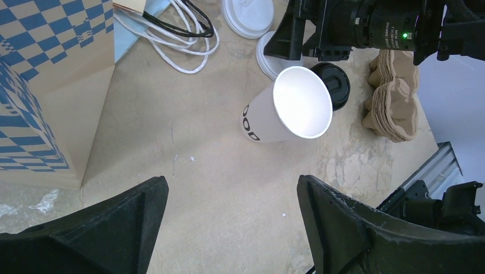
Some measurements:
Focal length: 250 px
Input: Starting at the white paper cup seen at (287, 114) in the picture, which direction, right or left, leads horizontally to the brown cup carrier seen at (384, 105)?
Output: Right.
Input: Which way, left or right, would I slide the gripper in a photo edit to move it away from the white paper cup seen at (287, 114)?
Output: Left.
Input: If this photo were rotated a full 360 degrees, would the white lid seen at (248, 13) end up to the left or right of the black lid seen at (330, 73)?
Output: Left.
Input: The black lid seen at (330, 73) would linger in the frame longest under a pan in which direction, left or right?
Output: Right.
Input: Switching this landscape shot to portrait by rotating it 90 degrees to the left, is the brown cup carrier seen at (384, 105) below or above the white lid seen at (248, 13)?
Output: Above.
